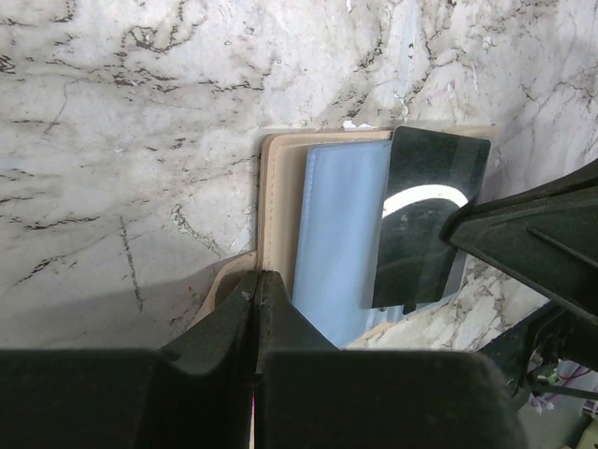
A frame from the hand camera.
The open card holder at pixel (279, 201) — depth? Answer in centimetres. 14.5 cm.
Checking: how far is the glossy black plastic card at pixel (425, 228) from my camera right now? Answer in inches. 7.9 in.
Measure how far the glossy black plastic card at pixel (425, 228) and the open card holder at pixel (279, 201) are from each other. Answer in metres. 0.089 m.
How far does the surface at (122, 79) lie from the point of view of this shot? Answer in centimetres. 10.4 cm.
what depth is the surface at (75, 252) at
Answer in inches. 4.3 in.
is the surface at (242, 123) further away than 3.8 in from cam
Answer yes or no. Yes.
